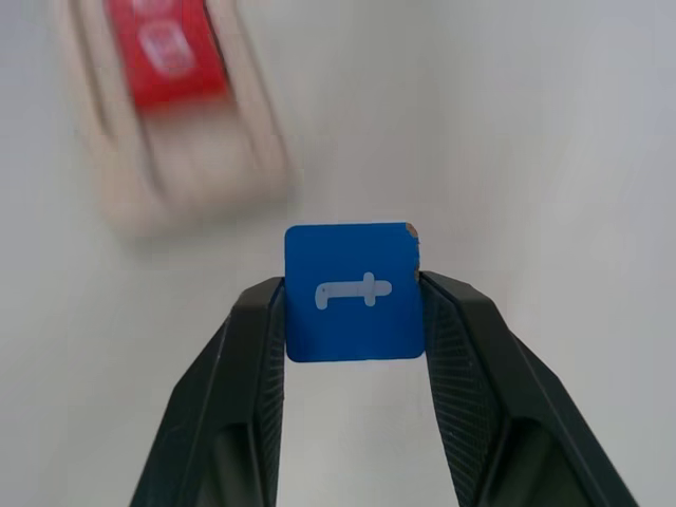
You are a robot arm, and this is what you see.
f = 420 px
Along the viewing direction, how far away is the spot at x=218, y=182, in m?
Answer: Depth: 0.132 m.
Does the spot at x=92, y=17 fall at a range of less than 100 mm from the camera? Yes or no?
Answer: no
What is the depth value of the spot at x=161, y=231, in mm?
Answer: Somewhere near 128 mm.
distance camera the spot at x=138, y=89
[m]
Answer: The camera is 0.131 m from the spot at x=138, y=89.
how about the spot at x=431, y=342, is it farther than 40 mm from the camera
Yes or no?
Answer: yes
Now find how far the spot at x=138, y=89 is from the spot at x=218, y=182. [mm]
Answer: Around 39 mm.
